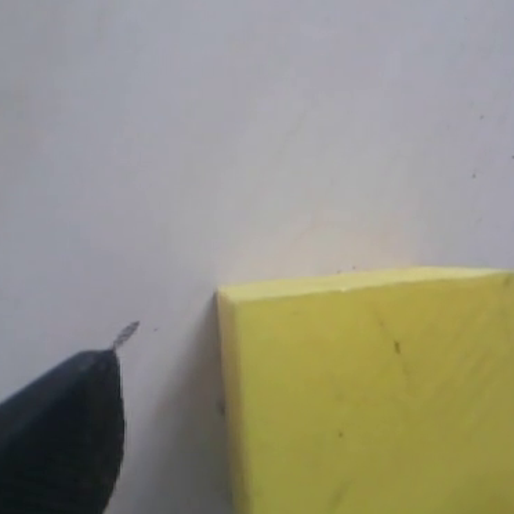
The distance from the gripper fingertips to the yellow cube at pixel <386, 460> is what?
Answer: About 1.6 cm
